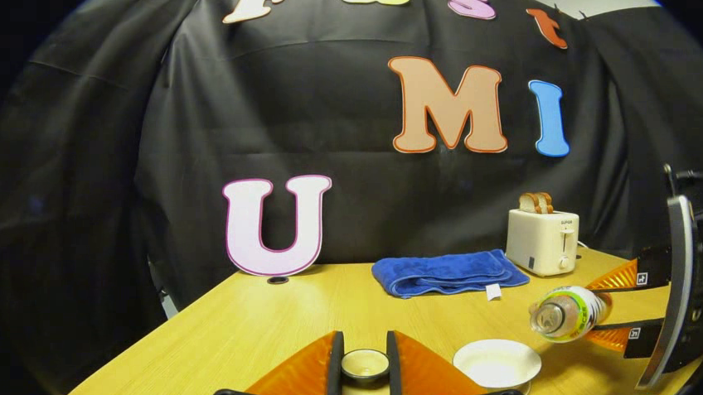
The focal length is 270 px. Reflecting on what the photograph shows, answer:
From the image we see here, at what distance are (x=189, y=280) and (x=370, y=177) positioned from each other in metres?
0.67

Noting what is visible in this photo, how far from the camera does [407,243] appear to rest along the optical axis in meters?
0.76

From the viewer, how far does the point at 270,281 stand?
590 millimetres

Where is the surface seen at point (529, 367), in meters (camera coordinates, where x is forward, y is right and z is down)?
(0.147, 0.156, 0.167)

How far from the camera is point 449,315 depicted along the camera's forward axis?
391mm

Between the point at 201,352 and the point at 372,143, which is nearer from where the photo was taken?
the point at 201,352

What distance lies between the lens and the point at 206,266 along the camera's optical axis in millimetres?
705

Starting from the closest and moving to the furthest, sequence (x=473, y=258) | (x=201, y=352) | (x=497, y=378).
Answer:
(x=497, y=378) < (x=201, y=352) < (x=473, y=258)

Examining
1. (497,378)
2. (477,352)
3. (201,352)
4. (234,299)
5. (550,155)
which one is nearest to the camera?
(497,378)

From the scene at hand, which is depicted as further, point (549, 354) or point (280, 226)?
point (280, 226)

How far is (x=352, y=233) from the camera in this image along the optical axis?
2.490ft

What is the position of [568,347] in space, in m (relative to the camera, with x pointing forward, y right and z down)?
(0.209, 0.291, 0.223)

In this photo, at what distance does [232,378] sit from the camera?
21.4 centimetres

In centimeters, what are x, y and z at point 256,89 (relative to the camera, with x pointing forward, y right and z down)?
(71.8, -29.3, -38.1)

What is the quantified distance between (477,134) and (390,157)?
27.6 cm

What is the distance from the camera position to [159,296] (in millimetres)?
644

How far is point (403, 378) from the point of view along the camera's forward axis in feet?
0.30

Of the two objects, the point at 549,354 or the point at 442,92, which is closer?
the point at 549,354

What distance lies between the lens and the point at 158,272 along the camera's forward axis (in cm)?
65.9

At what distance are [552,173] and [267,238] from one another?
38.45 inches

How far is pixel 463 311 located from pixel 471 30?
0.96 metres

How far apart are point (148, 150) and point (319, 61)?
0.61 meters

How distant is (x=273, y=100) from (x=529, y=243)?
84.6 centimetres
